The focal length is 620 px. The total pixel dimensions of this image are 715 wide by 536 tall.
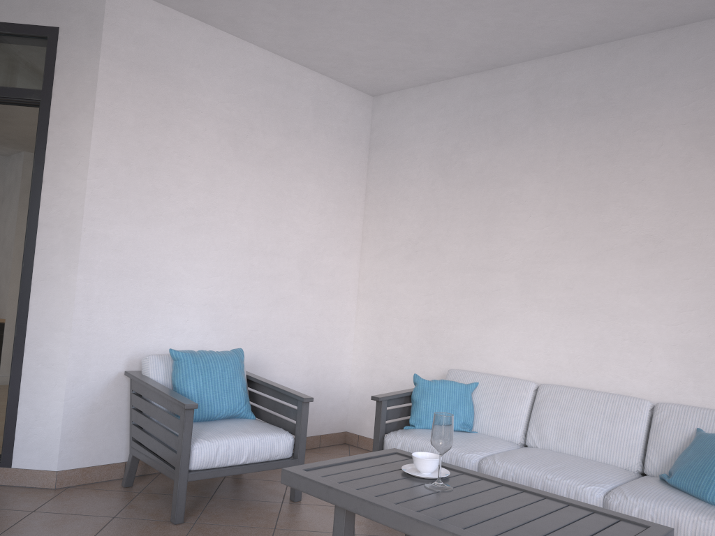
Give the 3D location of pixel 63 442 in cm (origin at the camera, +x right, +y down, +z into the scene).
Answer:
(-164, 97, 345)

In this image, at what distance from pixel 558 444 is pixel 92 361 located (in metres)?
2.70

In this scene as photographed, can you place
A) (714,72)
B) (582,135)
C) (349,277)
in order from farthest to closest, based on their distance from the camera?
(349,277) > (582,135) > (714,72)

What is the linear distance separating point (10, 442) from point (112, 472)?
579 millimetres

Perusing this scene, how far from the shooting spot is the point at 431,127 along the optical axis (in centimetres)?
477

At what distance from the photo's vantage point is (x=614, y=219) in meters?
3.74

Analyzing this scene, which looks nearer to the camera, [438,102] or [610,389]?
[610,389]

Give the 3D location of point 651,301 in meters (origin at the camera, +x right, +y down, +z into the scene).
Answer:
(1.68, 0.19, 3.55)

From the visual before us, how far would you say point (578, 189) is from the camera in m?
3.91

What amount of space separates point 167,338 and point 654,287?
2.94 metres

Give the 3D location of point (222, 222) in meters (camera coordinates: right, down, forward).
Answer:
(-0.91, -0.30, 4.17)

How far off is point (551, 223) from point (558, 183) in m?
0.26

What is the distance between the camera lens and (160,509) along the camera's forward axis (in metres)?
3.25

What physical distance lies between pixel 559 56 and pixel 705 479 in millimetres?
2702

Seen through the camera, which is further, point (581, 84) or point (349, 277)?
point (349, 277)

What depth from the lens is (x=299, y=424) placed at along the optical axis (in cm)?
355

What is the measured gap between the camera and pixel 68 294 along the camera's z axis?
11.4ft

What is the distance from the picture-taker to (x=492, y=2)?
3477 mm

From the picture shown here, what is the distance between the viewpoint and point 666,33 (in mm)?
3627

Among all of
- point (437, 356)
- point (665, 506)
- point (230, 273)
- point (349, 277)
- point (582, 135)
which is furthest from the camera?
point (349, 277)

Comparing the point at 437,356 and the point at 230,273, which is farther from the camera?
the point at 437,356

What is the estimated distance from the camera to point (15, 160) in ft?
24.2

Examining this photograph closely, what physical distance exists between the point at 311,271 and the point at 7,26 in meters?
2.49
